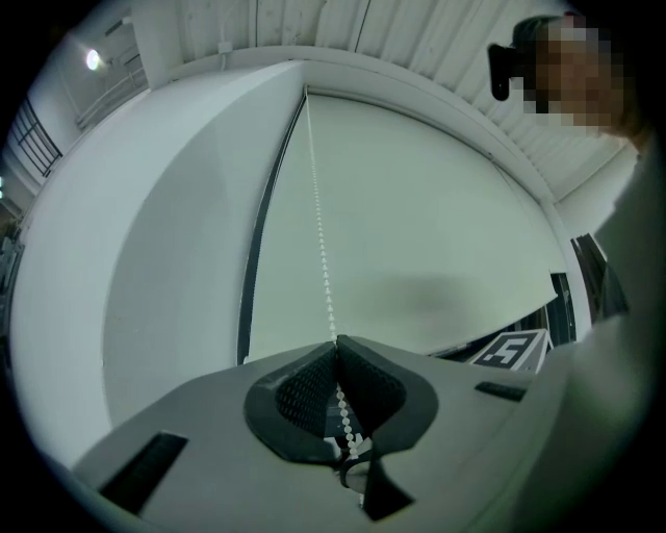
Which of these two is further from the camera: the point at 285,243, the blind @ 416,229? the blind @ 416,229
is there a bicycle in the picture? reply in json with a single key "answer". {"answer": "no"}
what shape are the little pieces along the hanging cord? they're small round beads.
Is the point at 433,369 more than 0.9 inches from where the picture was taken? yes
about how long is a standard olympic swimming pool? an olympic swimming pool is 50 metres long.
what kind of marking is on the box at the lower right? it has a blocky black and white square marker on it.
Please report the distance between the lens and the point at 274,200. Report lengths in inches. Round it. approximately 13 inches
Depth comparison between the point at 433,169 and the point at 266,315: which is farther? the point at 433,169
